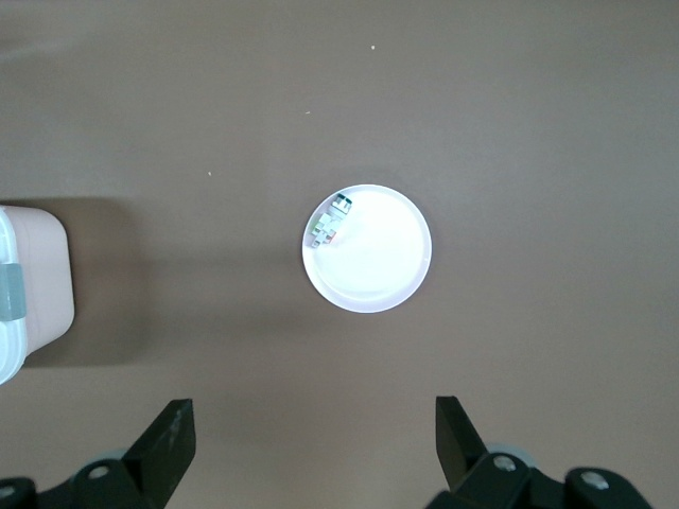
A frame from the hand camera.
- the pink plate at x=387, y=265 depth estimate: 603 mm
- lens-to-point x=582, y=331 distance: 610 mm
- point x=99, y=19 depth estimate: 578 mm
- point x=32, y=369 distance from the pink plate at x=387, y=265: 574 mm
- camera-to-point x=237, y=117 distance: 588 mm
